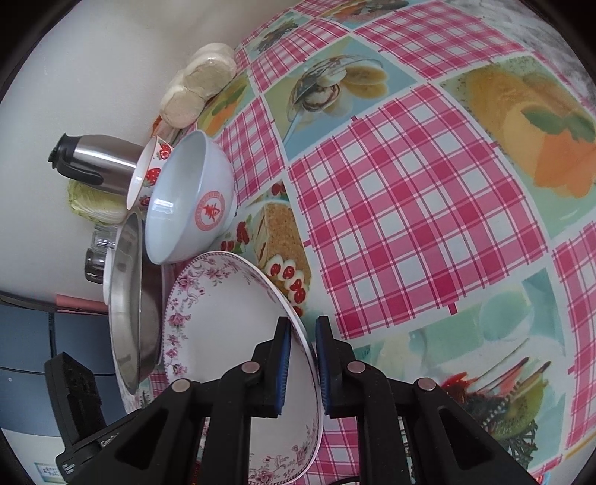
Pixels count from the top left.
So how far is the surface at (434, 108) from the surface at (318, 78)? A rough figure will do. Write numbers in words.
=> one hundred eleven millimetres
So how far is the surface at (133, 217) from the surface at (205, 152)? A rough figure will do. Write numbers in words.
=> one hundred eighty-six millimetres
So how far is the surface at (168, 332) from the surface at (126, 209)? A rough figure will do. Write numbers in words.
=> five hundred two millimetres
